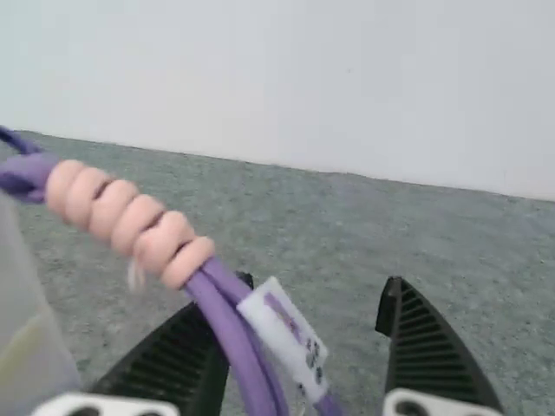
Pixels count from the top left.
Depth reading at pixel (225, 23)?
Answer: 42.8 cm
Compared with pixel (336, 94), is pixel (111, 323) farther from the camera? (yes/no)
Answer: No
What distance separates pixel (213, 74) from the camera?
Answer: 46.1 cm
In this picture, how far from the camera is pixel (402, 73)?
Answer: 45.1 cm
